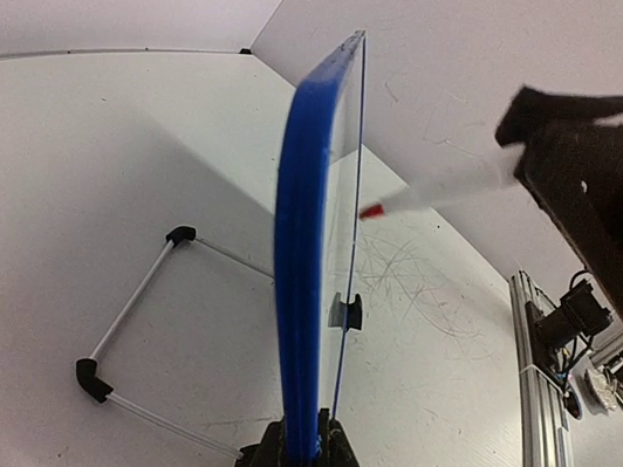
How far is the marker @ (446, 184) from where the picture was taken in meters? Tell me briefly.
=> That's 0.092m.
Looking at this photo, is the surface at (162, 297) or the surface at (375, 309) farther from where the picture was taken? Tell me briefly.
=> The surface at (375, 309).
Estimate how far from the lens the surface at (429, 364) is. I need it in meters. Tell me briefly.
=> The camera is 0.381m from the surface at (429, 364).
